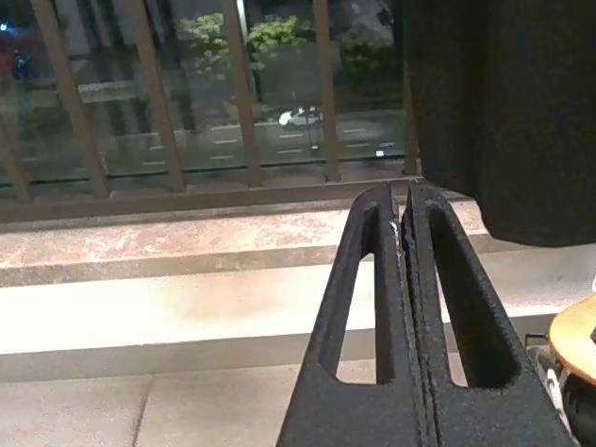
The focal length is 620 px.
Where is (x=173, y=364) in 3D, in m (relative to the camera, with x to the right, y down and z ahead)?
(-0.216, 0.250, 1.112)

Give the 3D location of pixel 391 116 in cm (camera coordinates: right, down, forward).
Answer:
(15.1, -17.0, 96.7)

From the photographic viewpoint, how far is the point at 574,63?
396mm

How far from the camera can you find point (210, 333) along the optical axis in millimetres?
1082

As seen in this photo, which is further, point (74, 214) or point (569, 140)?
point (74, 214)

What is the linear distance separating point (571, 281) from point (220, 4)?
71.4cm

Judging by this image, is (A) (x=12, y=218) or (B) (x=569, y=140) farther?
(A) (x=12, y=218)

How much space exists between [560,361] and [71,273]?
0.72 m

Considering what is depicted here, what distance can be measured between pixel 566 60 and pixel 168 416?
873 millimetres

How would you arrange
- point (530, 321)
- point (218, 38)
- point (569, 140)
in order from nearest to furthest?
1. point (569, 140)
2. point (218, 38)
3. point (530, 321)

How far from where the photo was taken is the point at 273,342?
42.46 inches

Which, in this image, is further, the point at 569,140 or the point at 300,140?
the point at 300,140

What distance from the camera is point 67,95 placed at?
936 mm

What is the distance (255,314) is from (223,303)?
5.7cm

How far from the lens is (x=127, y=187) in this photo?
1028mm

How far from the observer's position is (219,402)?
1.06 metres

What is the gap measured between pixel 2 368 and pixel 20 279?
0.23 meters

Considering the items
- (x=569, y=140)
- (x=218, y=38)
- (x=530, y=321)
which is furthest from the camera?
(x=530, y=321)

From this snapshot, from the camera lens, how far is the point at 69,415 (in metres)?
1.07

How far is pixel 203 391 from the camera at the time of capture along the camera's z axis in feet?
3.55

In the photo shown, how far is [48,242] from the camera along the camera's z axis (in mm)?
1016

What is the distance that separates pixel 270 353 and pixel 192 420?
0.17 m

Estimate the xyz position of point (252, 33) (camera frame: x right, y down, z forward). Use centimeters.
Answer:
(-6.3, -27.4, 89.6)
